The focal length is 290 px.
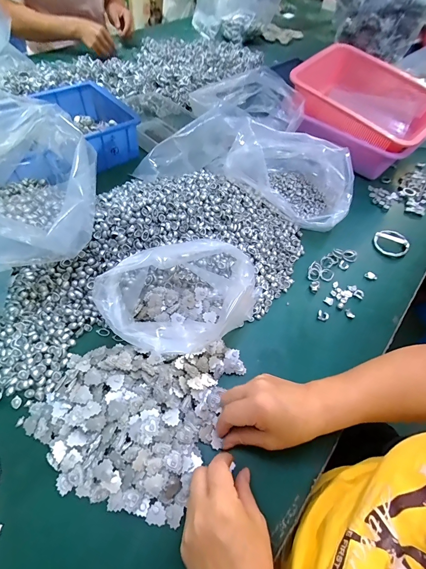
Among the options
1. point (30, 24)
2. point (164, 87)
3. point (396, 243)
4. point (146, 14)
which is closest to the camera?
point (396, 243)

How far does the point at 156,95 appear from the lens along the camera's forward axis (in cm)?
73.3

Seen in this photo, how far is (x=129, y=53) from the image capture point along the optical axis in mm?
926

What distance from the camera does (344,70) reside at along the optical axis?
0.625 m

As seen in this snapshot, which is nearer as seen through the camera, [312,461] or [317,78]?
[312,461]

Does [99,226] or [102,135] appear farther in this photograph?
[102,135]

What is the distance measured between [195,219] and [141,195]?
0.103 meters

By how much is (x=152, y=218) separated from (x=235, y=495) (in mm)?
365

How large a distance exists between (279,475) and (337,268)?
322 mm

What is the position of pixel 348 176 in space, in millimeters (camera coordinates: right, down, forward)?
(223, -178, 478)

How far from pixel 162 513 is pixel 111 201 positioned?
414 mm

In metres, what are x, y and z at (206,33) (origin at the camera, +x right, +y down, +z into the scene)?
(-0.026, -0.935, 1.080)

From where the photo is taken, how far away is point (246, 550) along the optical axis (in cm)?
23.1

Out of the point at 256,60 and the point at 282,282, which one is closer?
the point at 282,282

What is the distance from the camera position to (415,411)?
30.9cm

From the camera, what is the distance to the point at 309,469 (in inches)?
12.61

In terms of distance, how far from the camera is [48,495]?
29.2 centimetres

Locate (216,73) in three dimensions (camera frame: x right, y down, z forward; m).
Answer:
(0.011, -0.587, 0.806)

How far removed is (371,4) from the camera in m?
0.590

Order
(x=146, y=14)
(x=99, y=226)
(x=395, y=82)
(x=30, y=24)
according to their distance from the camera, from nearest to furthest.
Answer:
(x=99, y=226) → (x=395, y=82) → (x=30, y=24) → (x=146, y=14)

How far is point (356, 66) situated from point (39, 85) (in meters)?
0.717

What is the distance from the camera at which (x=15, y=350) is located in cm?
36.5

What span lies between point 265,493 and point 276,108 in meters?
0.690
